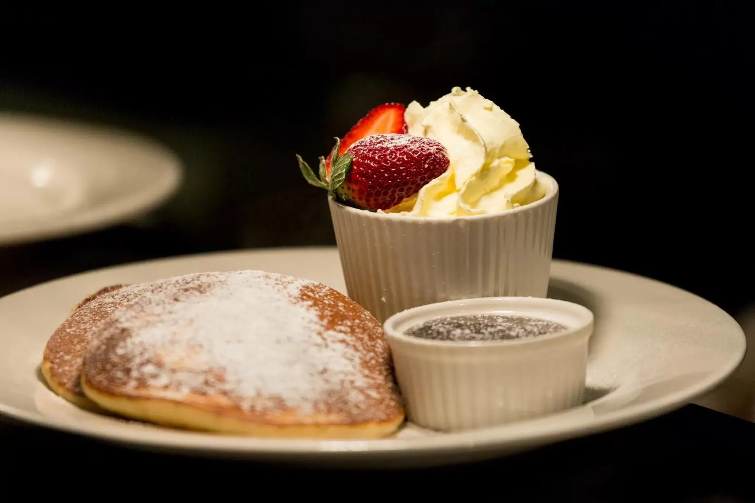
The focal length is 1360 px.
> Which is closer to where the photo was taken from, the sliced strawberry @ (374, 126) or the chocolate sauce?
The chocolate sauce.
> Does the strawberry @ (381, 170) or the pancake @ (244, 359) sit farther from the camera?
The strawberry.
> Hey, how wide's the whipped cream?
About 46 mm.
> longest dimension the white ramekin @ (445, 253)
About 74 mm.
